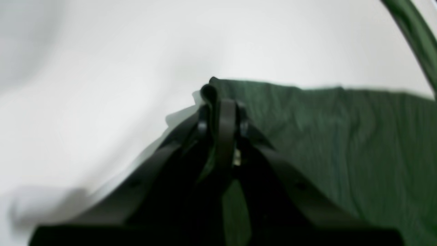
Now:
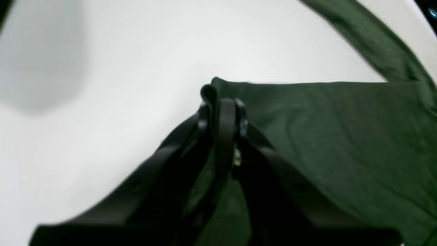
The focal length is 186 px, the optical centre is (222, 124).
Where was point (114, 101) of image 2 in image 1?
[102, 73]
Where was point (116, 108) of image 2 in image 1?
[103, 84]
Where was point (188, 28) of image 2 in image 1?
out of view
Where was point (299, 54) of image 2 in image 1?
[372, 31]
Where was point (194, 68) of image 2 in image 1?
[231, 32]
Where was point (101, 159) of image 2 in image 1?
[74, 172]
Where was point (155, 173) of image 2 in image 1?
on the gripper
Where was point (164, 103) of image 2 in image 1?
[182, 84]
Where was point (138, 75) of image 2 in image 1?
[143, 32]
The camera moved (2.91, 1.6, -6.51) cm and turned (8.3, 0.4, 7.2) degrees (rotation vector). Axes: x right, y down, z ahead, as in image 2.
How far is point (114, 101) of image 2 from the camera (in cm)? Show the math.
Same point in image 1: (102, 73)
Lens distortion: small
Without the rotation = (102, 73) rotated by (-8.3, -0.4, -7.2) degrees = (99, 116)
Shift in x = 99 - 114 = -15 px
Pixels from centre = 99 - 222 = -123 px
Depth = (focal length * move right - pixels from centre * move ahead) / shift = (186 * 2.91 - (-123) * (-6.51)) / (-15) = (541.26 - 800.73) / (-15) = -259.47 / (-15) = 17.3 cm
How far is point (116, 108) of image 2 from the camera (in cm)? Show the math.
Same point in image 1: (103, 84)
Lens distortion: small
Without the rotation = (103, 84) rotated by (-8.3, -0.4, -7.2) degrees = (101, 126)
Shift in y = 126 - 108 = 18 px
Pixels from centre = 126 - 124 = 2 px
Depth = (focal length * move down - pixels from centre * move ahead) / shift = (186 * 1.6 - 2 * (-6.51)) / 18 = (297.6 - (-13.02)) / 18 = 310.62 / 18 = 17.3 cm
